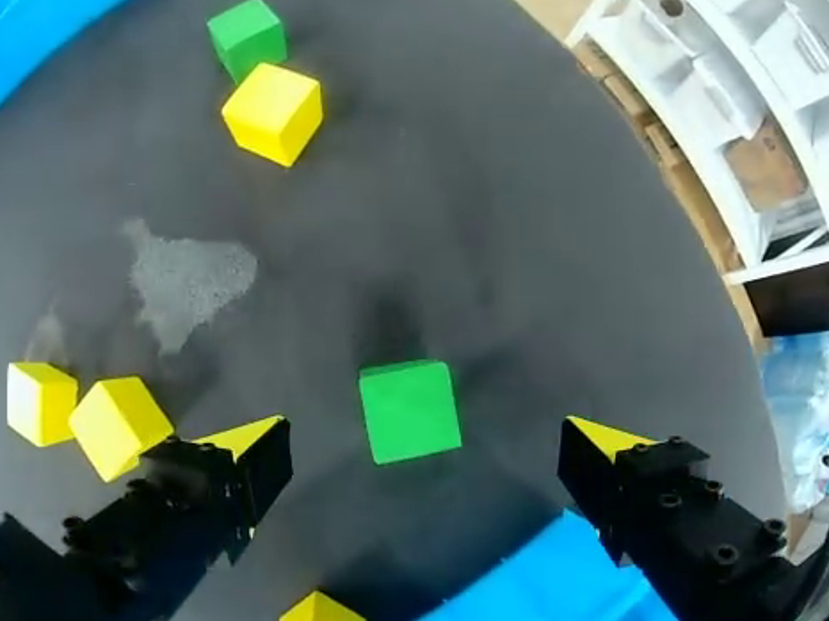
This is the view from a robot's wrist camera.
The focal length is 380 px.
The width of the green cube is 3.0 cm.
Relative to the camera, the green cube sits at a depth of 11.7 cm.
